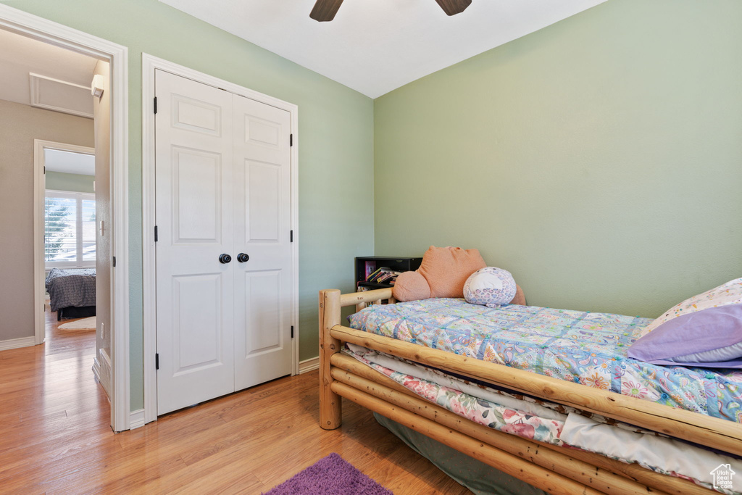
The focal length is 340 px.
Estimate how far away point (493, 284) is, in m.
2.164
